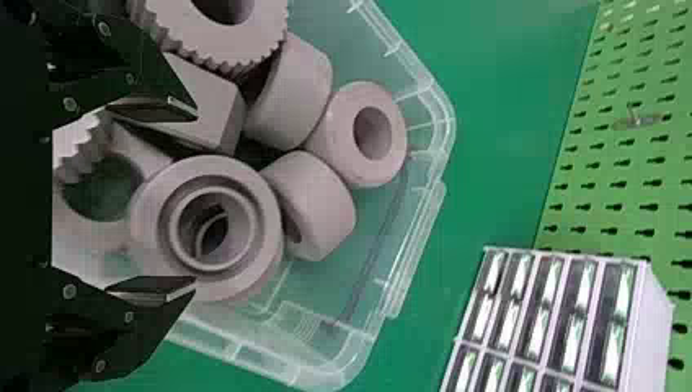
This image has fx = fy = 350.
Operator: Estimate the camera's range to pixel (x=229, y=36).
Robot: 244 millimetres
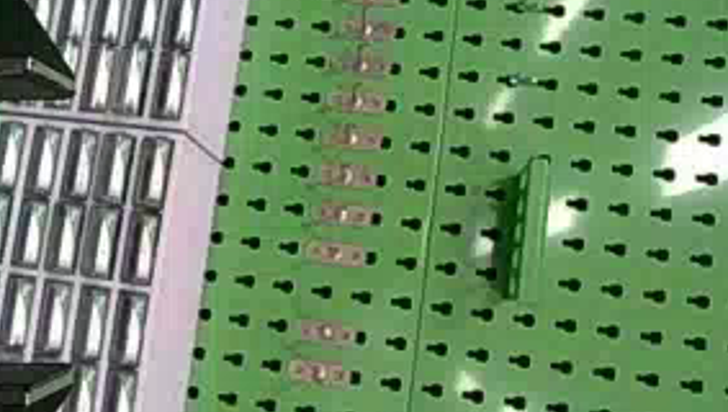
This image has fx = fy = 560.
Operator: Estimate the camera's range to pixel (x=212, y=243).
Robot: 710 millimetres
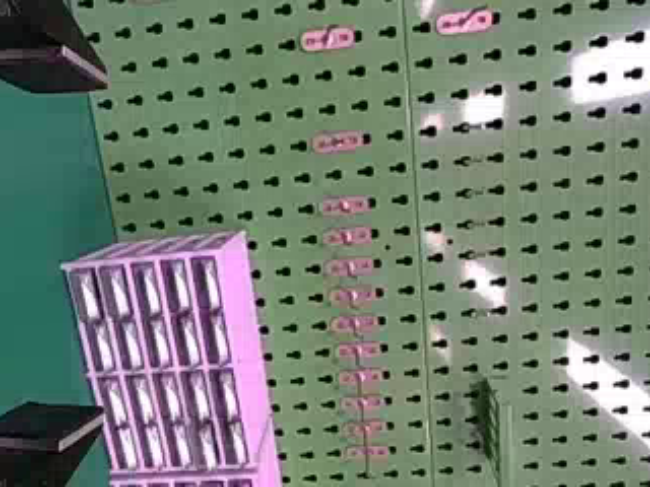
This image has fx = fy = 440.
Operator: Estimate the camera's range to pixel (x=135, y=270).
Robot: 577 millimetres
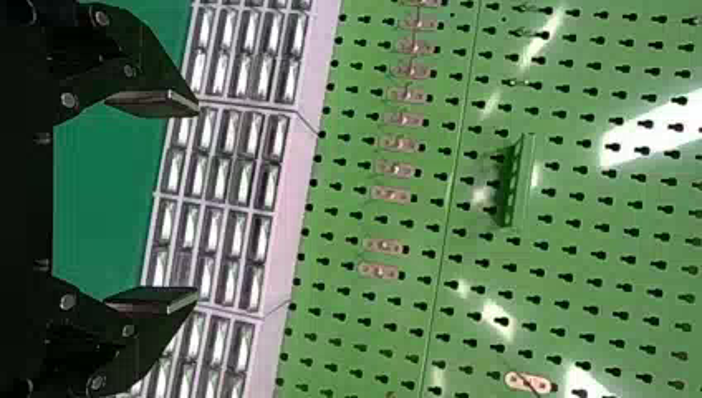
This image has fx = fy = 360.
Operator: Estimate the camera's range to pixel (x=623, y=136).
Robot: 645 millimetres
